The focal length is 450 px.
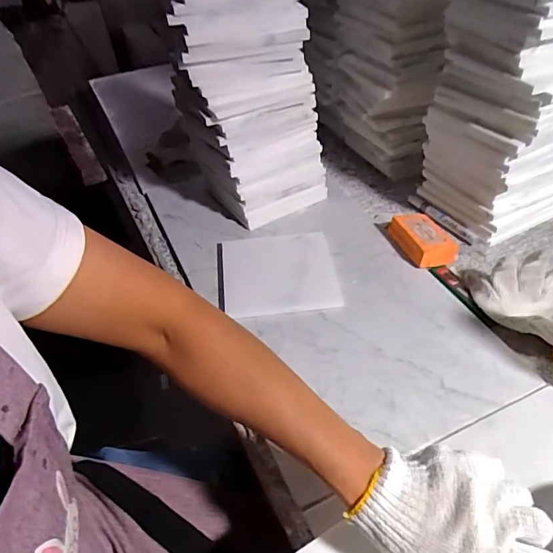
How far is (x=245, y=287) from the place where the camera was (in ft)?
2.03

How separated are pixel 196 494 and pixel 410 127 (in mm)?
653

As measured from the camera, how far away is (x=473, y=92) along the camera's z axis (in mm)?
603

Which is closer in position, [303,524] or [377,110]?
[303,524]

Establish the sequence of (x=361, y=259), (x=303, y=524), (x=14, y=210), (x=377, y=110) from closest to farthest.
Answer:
(x=14, y=210), (x=303, y=524), (x=361, y=259), (x=377, y=110)

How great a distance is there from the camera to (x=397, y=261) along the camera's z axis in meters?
0.65

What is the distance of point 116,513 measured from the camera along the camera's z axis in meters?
0.44

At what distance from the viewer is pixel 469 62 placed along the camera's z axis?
0.59 metres

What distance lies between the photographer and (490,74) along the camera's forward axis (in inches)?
22.26

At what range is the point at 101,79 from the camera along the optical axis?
3.996ft

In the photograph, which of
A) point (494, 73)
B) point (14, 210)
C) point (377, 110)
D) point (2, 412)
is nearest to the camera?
point (2, 412)

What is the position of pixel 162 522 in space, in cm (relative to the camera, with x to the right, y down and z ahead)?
(-11.4, 24.6, 43.6)

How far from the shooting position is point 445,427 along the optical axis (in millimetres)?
451

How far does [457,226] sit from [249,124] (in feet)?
1.12

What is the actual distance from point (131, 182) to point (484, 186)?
59.5 cm

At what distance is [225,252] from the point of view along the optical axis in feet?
2.22

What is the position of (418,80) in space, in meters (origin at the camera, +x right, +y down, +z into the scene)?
(0.217, -0.293, 0.715)

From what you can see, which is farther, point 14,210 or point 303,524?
point 303,524

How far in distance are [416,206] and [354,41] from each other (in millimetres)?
287

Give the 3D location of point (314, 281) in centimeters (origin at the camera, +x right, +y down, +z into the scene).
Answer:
(5.2, 0.8, 61.8)

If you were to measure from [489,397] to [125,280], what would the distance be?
0.39m

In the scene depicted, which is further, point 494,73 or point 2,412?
point 494,73

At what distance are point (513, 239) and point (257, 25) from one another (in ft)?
1.52
